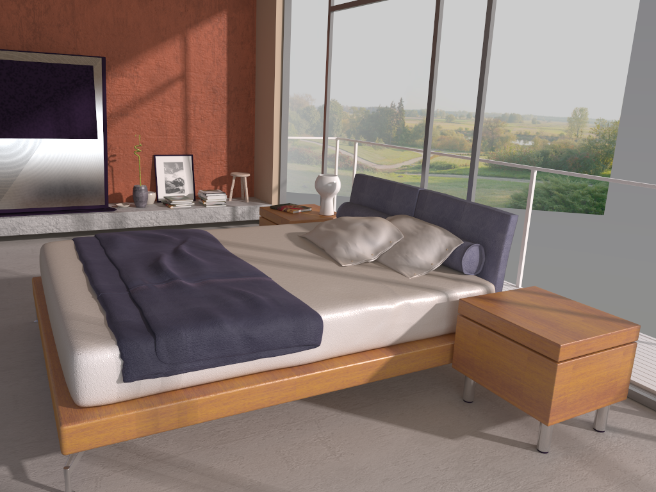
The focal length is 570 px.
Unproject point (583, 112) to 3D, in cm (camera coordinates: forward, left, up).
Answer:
(2157, -969, 507)

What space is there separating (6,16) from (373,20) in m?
18.4

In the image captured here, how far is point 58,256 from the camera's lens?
3321 mm

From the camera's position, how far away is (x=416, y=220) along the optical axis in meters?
3.69

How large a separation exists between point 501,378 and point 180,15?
18.1 feet

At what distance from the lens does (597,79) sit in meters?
21.2

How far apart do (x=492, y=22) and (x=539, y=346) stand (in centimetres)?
238

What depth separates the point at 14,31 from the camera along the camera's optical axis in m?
5.69

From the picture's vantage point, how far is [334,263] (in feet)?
11.3

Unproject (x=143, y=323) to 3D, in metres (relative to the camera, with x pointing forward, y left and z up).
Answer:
(2.39, 0.77, -0.32)

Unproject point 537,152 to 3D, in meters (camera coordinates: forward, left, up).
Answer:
(22.21, -8.20, 3.64)

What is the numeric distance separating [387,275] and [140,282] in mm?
1336

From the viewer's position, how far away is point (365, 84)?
74.7ft

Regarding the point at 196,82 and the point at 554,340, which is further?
the point at 196,82

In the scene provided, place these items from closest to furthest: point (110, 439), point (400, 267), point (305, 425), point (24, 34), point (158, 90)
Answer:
point (110, 439)
point (305, 425)
point (400, 267)
point (24, 34)
point (158, 90)

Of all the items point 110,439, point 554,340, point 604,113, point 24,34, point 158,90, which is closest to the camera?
point 110,439

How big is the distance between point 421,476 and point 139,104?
541 centimetres

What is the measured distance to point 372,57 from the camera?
2246 centimetres

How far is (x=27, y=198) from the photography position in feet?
18.6

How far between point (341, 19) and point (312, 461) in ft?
72.8

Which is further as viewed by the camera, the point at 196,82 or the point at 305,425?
the point at 196,82

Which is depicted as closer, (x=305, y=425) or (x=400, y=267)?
(x=305, y=425)

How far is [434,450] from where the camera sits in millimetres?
2587
